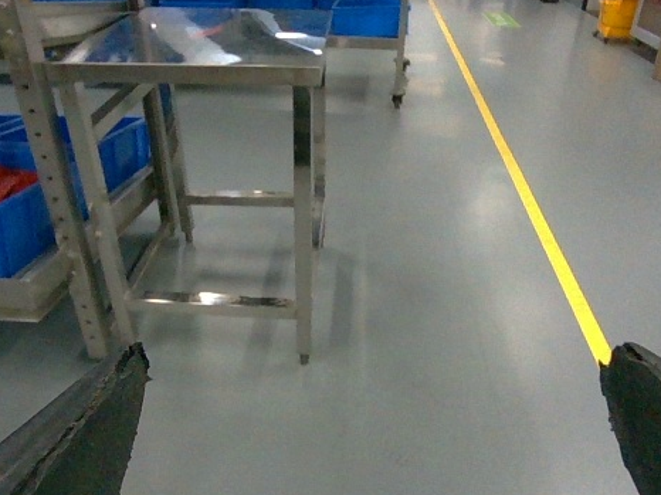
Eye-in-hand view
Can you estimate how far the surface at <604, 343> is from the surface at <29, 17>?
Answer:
about 1.61 m
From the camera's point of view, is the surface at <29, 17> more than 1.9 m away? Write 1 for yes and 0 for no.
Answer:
0
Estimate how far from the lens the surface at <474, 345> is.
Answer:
about 1.60 m
